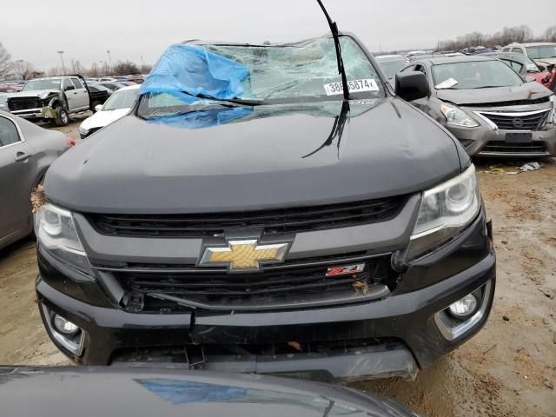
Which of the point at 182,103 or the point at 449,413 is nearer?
the point at 449,413

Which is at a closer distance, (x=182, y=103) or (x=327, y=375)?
(x=327, y=375)

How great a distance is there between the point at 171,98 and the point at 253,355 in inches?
68.4

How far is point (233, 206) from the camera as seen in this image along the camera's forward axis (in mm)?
1450

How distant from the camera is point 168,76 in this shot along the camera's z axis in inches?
113

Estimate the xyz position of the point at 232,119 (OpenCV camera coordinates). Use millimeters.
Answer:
(-233, -456, 2221)

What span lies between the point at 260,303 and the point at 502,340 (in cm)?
170

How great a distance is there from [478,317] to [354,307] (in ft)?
1.93

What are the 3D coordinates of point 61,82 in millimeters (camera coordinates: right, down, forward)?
(-8640, -5004, 17297)

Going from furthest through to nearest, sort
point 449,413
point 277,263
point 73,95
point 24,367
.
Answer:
point 73,95, point 449,413, point 277,263, point 24,367

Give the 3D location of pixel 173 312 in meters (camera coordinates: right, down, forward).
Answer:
(-0.38, 0.37, 1.56)

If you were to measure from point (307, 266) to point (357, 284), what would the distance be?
204 millimetres

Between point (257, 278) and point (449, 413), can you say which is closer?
point (257, 278)

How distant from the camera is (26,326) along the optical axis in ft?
9.86

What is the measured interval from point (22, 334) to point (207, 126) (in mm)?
2003

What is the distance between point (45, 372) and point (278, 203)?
819 mm

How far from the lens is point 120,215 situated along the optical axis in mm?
1546

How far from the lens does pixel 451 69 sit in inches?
289

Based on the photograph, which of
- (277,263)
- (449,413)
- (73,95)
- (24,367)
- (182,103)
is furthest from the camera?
(73,95)

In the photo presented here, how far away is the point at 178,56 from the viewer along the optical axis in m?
3.08

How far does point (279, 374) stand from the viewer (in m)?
1.52

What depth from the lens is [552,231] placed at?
402 centimetres

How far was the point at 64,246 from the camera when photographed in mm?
1659
